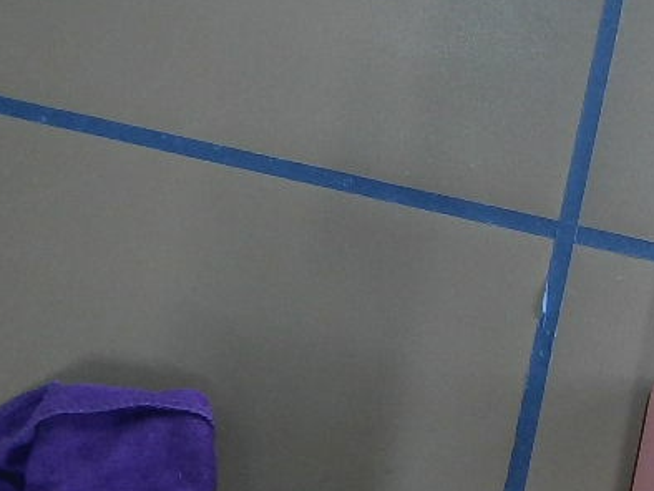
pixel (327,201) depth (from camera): 16 in.
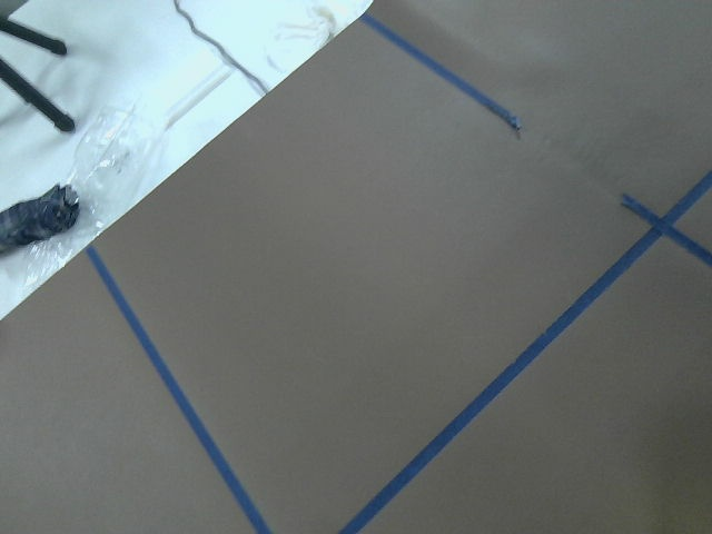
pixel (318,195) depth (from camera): 20 in.
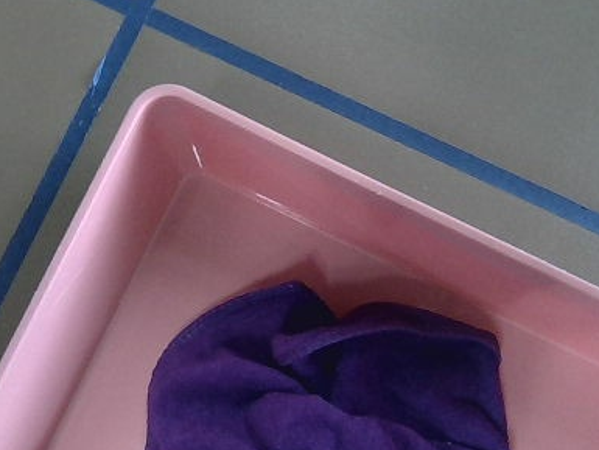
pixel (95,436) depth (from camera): 13 in.
